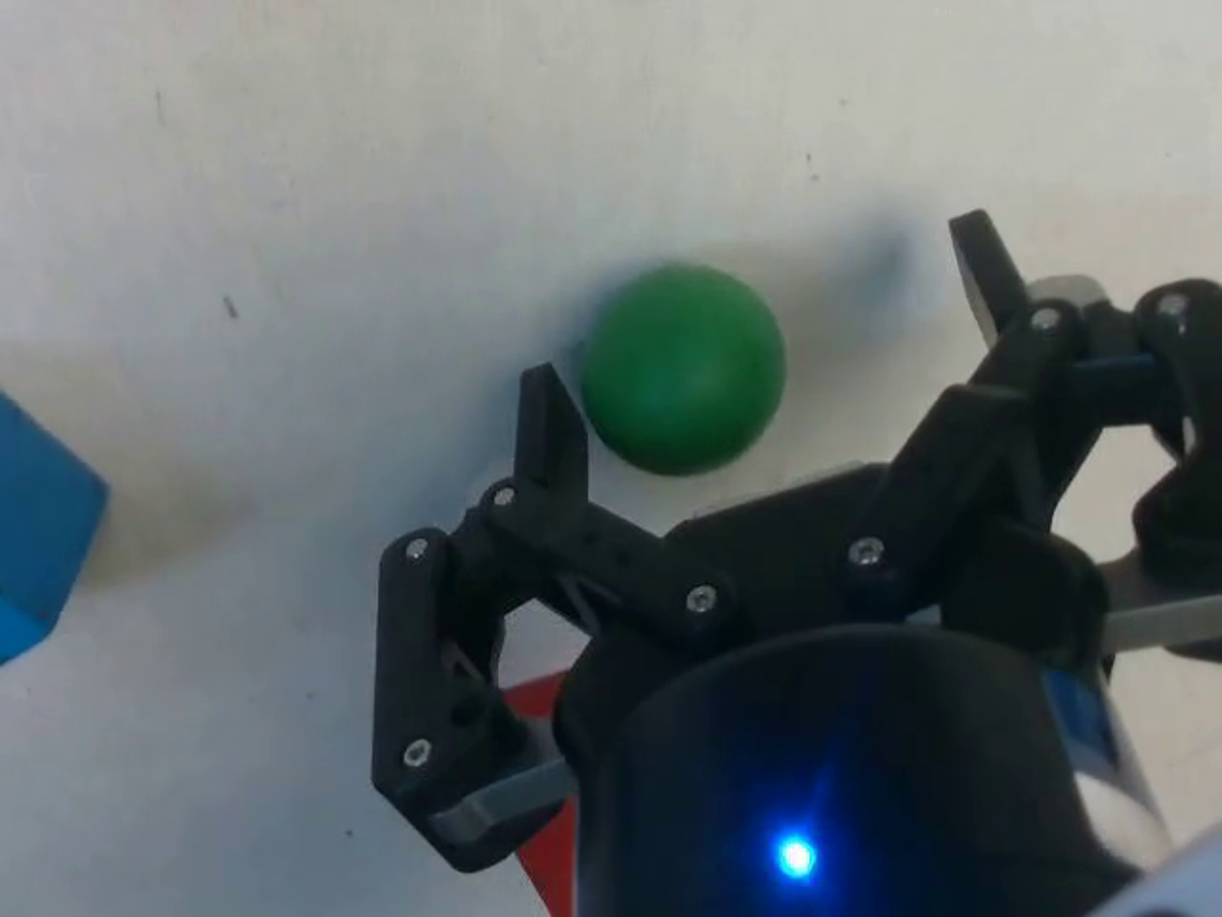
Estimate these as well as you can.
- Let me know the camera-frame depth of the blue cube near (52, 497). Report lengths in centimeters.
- The blue cube near (52, 497) is at a depth of 24.9 cm.
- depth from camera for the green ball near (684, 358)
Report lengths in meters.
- In camera coordinates, the green ball near (684, 358) has a depth of 0.225 m.
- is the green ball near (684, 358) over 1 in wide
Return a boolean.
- true
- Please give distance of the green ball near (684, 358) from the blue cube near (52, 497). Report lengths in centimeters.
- The blue cube near (52, 497) lies at a distance from the green ball near (684, 358) of about 13.8 cm.
